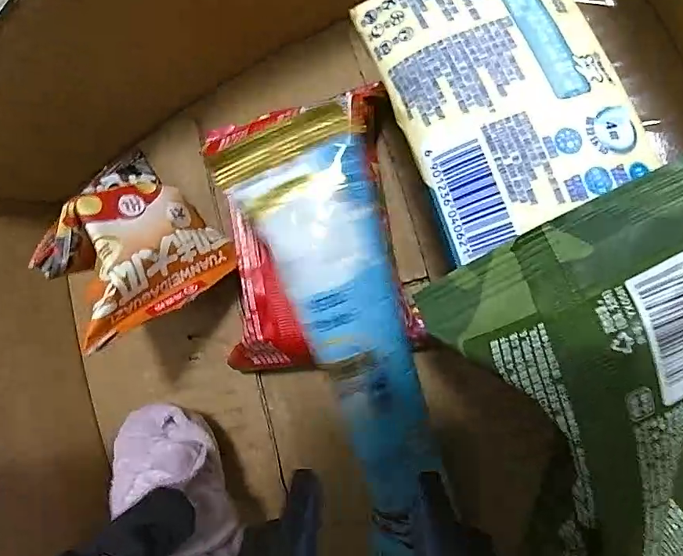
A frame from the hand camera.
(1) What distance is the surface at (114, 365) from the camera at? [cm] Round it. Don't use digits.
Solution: twenty-five centimetres
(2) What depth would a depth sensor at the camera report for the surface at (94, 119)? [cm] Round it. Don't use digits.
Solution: twenty-two centimetres
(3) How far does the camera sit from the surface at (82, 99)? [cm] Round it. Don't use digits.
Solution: twenty centimetres
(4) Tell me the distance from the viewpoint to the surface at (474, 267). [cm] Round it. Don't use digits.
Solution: thirteen centimetres
